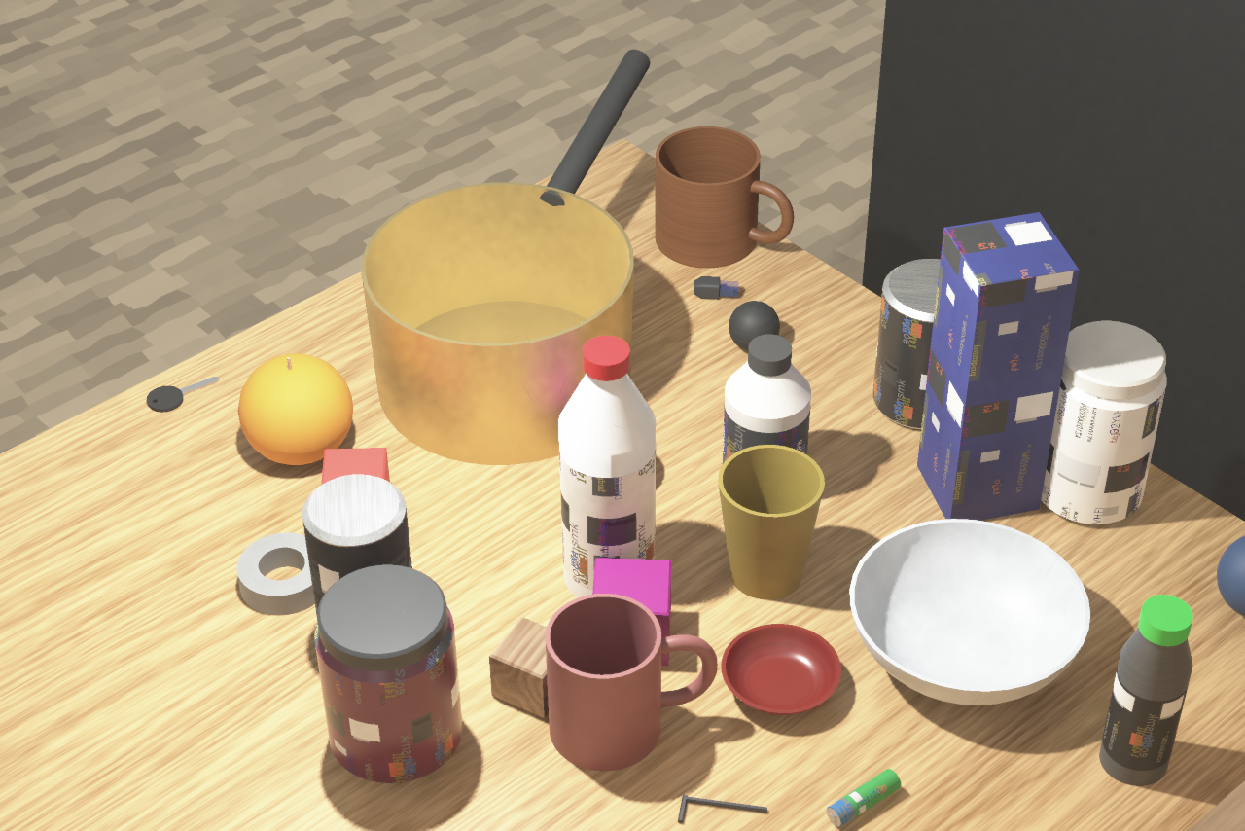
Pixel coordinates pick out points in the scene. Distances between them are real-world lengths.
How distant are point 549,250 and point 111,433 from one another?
0.36 meters

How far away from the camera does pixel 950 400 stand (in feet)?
4.82

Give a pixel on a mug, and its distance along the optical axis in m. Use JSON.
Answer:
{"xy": [617, 703], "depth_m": 1.312}

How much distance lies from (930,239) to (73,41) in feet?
5.47

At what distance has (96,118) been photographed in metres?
3.15

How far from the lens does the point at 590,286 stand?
5.475ft

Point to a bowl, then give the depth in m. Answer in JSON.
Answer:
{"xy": [969, 610], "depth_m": 1.450}

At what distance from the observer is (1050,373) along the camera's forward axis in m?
1.44

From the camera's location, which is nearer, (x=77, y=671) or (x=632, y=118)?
(x=77, y=671)

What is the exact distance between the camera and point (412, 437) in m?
1.58

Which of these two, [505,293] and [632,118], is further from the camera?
[632,118]

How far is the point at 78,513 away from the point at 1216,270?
1.02 meters

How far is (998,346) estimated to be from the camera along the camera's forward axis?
4.644 ft

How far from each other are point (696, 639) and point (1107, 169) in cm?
82.3

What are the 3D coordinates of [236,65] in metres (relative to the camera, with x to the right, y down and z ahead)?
(-0.587, -0.532, 3.255)

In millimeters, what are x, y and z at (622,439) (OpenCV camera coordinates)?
(0, 15, 1369)

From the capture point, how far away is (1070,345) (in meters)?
1.46

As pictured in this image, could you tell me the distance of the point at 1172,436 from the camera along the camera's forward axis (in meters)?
2.05

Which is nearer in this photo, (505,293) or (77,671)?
(77,671)
